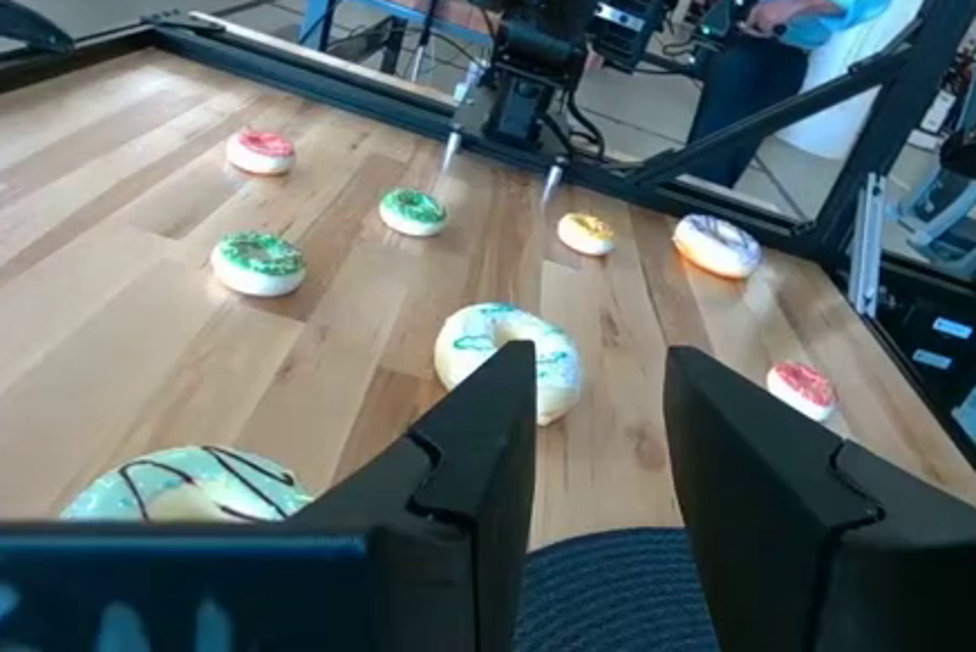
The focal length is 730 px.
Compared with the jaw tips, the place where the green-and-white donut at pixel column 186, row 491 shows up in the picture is lower.
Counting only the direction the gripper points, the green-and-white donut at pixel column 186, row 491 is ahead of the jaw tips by 10 cm.
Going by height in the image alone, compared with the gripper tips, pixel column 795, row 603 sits lower.
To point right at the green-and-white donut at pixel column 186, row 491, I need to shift 13 cm left and 10 cm down.
